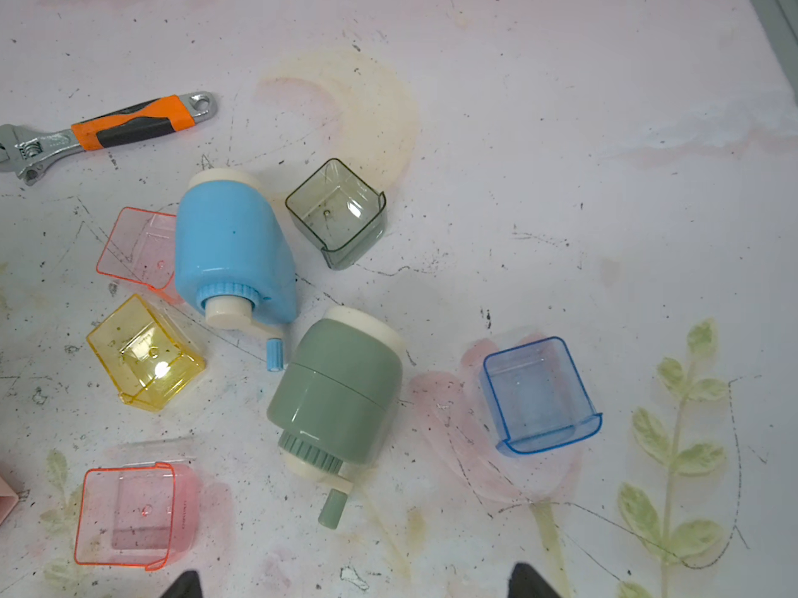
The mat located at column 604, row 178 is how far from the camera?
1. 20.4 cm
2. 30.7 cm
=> 2.
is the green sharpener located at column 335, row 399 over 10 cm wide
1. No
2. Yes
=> 1.
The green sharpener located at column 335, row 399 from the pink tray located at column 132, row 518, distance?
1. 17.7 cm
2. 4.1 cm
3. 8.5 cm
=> 1.
